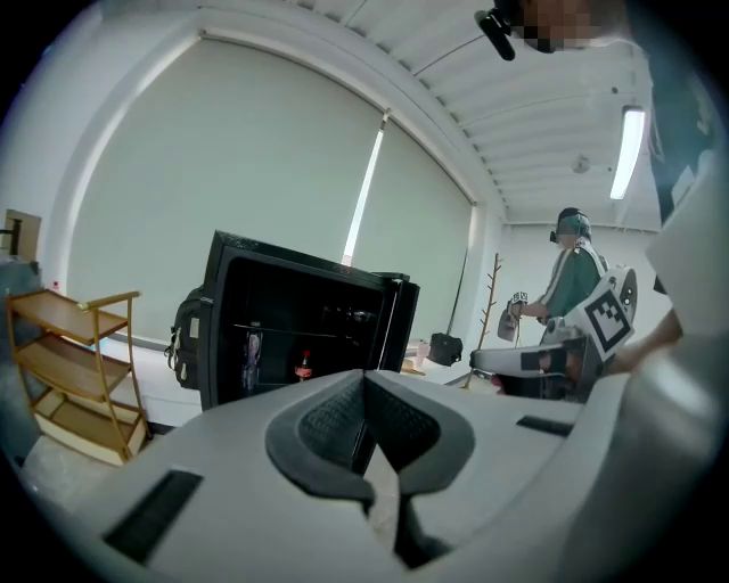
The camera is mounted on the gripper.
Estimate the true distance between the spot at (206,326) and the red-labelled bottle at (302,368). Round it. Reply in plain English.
The distance from the spot at (206,326) to the red-labelled bottle at (302,368) is 0.4 meters.

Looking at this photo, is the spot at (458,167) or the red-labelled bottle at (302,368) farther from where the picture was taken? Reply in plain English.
Between the red-labelled bottle at (302,368) and the spot at (458,167), the one that lies farther from the camera is the spot at (458,167).

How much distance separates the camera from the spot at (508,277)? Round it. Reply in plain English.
From the lens, the spot at (508,277) is about 2.5 meters away.

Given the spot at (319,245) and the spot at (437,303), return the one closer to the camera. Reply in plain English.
Looking at the spot at (319,245) and the spot at (437,303), what sits nearer the lens is the spot at (319,245).

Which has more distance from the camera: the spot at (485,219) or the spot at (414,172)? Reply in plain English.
Of the spot at (414,172) and the spot at (485,219), the one sitting further away is the spot at (485,219).

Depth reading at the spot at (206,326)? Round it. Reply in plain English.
The camera sees the spot at (206,326) at a depth of 0.2 meters.

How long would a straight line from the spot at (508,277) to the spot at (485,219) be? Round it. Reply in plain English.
distance from the spot at (508,277) to the spot at (485,219) is roughly 1.2 meters

